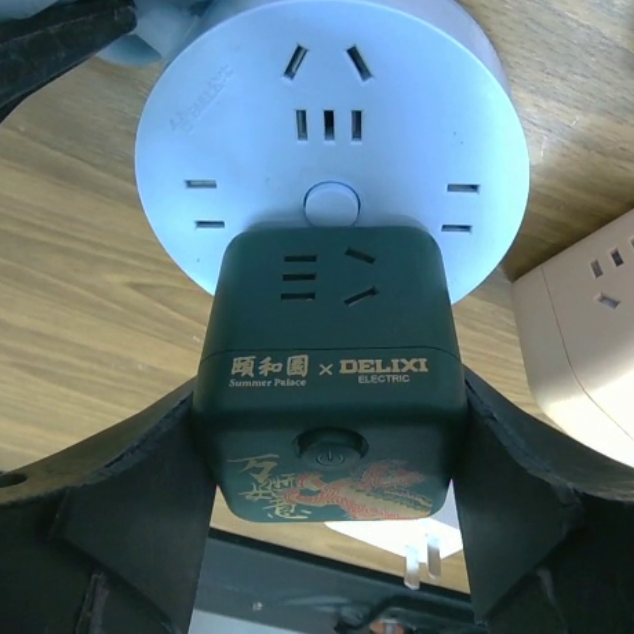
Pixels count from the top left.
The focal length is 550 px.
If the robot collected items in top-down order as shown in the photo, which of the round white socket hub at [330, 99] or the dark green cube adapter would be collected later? the dark green cube adapter
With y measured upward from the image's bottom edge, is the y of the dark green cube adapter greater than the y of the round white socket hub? no
